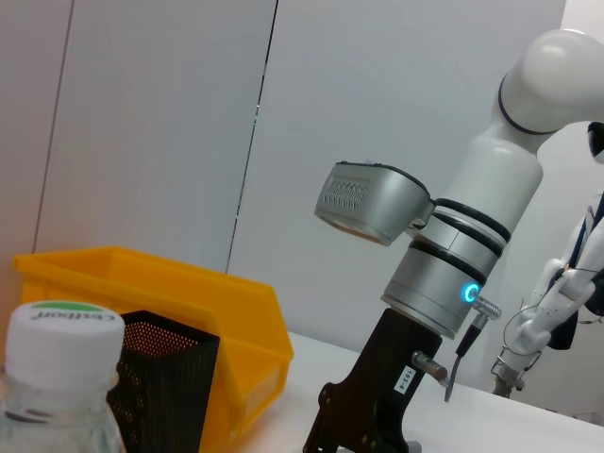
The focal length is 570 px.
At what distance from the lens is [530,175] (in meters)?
0.44

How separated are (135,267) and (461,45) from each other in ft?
1.72

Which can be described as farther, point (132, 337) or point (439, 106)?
point (439, 106)

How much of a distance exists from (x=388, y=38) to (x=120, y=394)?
0.64m

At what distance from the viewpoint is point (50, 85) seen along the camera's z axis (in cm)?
50.8

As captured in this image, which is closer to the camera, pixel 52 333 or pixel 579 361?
pixel 52 333

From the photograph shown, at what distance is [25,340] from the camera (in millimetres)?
160

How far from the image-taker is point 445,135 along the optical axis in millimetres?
795

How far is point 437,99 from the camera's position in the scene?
31.43 inches

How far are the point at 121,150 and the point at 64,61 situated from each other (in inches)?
4.63

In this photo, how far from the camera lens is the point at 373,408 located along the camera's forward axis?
0.41m

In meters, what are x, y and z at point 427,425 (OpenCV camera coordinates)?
(0.139, 0.209, 0.616)

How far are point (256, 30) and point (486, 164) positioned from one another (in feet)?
1.64

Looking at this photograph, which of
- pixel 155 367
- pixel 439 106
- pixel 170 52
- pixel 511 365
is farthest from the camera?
pixel 511 365

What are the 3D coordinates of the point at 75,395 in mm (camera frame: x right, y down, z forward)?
(-62, 47, 163)

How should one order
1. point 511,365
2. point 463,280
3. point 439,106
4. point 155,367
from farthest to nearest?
point 511,365 > point 439,106 > point 463,280 > point 155,367

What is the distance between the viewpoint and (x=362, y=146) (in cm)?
83.4

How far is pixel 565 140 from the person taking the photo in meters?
2.25

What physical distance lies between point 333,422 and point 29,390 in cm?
30.4

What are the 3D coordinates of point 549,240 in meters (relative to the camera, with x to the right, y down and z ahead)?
(0.998, 0.044, 2.280)

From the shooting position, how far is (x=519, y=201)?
44.1 cm

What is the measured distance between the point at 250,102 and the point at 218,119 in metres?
0.10

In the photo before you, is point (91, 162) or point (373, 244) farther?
point (373, 244)
